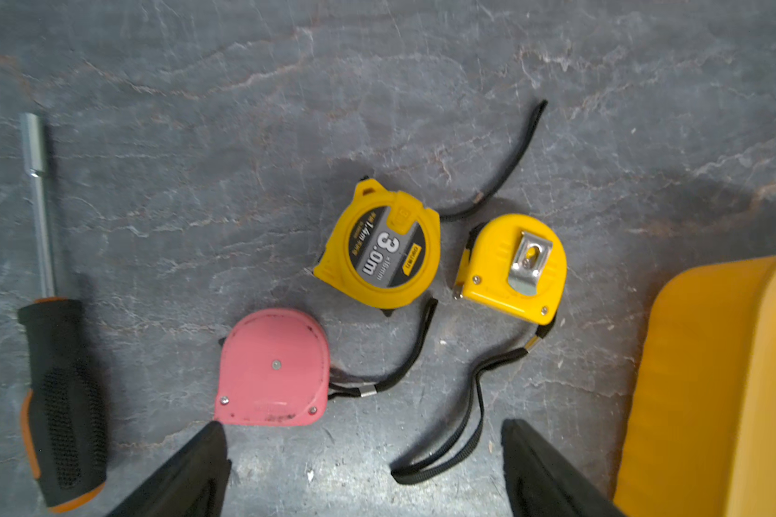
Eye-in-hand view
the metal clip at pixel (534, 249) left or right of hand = right
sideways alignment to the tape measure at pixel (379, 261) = right 10 mm
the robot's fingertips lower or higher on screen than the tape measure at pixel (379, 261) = lower
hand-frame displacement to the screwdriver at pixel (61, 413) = left 143 mm; down 38 mm; forward 40 mm
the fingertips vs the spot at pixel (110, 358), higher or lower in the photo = lower
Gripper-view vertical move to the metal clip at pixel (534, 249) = up
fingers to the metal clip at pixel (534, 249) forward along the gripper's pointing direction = 98 mm
